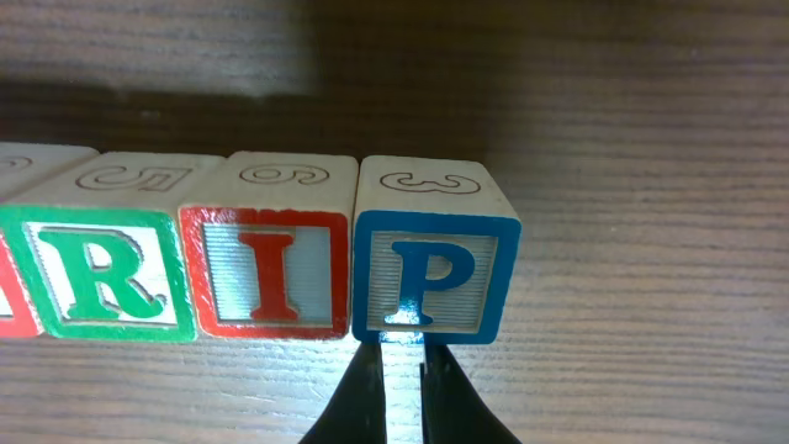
Q: In which lateral direction, left or right, does the light-wood cube seen at <89, 226> sit relative to the gripper?
A: left
Q: In this camera frame, is the light-wood cube seen at <89, 226> above or below where the gripper is pointing, i.e. should it move up or down?
A: up
